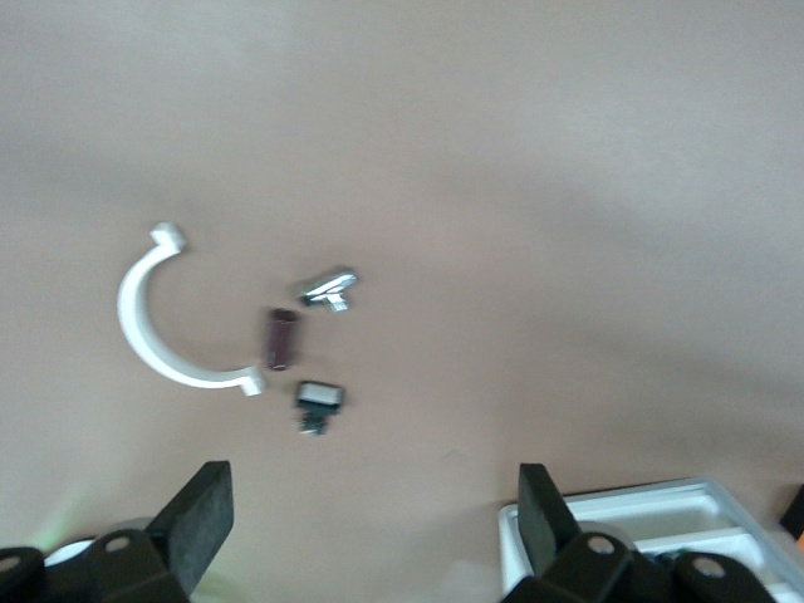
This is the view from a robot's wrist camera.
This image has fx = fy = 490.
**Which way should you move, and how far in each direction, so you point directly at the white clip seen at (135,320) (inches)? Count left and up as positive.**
[10.6, 0.7]

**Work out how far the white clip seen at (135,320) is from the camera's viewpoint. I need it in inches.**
19.6

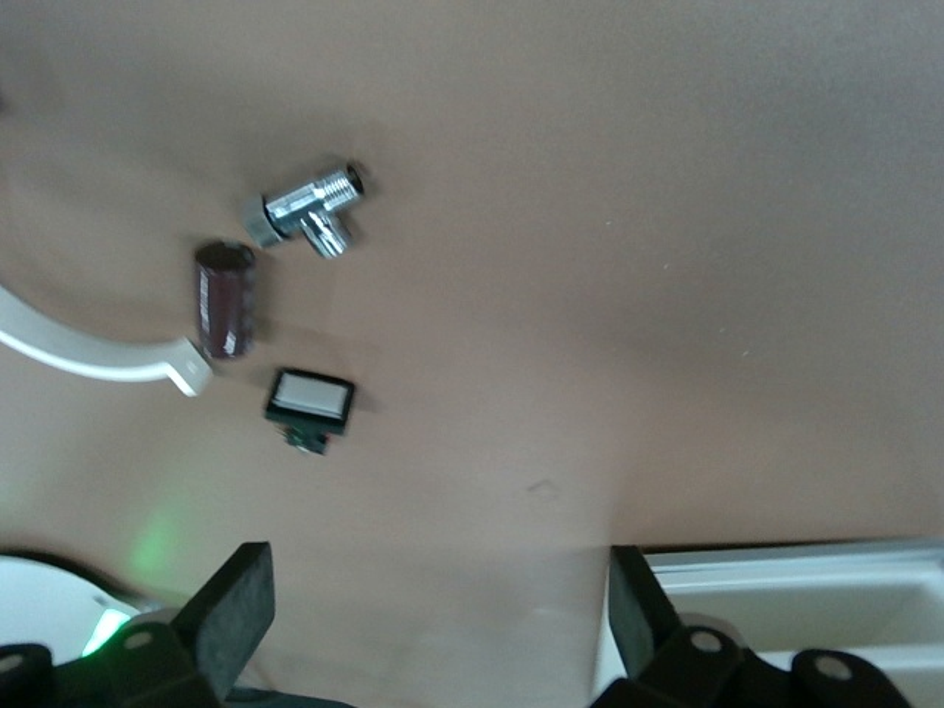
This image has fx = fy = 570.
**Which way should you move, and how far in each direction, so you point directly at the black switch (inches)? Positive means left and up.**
[3.5, 0.9]

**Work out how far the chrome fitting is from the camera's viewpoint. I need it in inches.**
10.4

